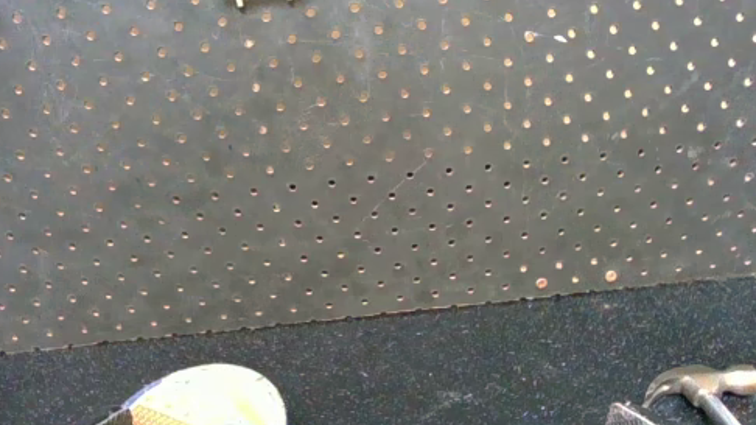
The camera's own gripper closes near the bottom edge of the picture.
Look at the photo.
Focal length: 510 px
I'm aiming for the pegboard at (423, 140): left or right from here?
My answer: right.

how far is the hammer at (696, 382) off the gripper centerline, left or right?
My estimate is 17.5 cm right.

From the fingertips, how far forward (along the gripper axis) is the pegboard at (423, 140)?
It's 24.8 cm.

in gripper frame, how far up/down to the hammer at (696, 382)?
Move the gripper 11.7 cm down.

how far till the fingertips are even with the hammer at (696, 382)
Roughly 14.1 cm.

